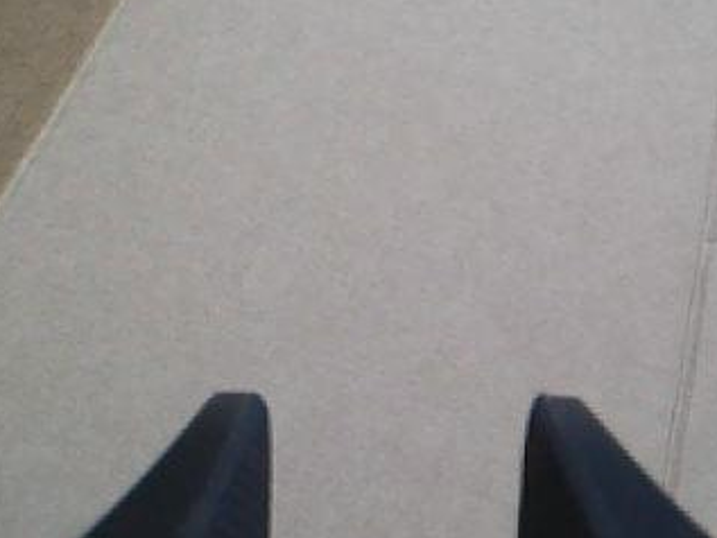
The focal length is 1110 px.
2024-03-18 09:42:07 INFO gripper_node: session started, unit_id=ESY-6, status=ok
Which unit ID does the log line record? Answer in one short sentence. The log line records the unit ID ESY-6.
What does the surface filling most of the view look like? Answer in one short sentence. It is a plain, pale grey surface with a faintly speckled look.
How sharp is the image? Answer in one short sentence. The image is rather soft and grainy, with little fine detail.
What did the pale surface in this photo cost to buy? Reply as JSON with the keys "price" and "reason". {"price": null, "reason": "The photo doesn't show what the surface cost, so I can't tell."}
The spot at x=408, y=98 is how far from pixel x=503, y=163 in mm? No need to be exact. Digits only. 37
For this image, determine the depth of the spot at x=408, y=98. Answer in mm. No need to be exact. Digits only. 341
